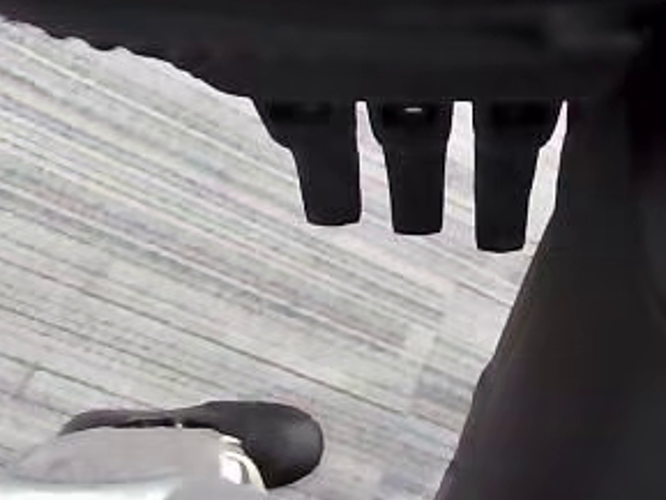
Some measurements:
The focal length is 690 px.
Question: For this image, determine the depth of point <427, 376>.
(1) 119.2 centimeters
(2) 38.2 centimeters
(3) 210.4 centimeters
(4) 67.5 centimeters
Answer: 4

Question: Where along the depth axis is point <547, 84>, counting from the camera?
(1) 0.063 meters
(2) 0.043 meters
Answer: 1

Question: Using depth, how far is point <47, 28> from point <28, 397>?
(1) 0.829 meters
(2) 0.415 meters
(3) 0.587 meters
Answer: 3

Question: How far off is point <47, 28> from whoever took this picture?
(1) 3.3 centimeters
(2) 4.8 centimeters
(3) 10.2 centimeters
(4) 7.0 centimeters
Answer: 4

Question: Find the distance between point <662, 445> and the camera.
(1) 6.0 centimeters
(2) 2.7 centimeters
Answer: 1

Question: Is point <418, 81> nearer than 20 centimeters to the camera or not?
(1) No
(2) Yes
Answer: 2

